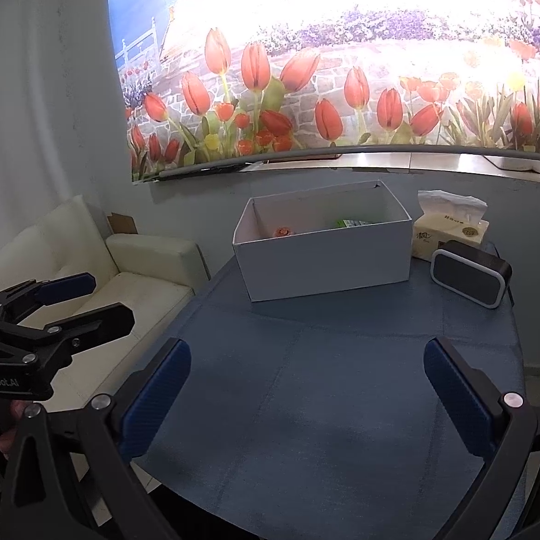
From this photo, how wide is the box @ column 323, row 257, in m? Number only.

0.28

Depth reading at the tissue pack @ column 449, row 215, in m? Number only.

0.47

What depth would a depth sensor at the camera report for the box @ column 323, row 257, in m? Number only.

0.45

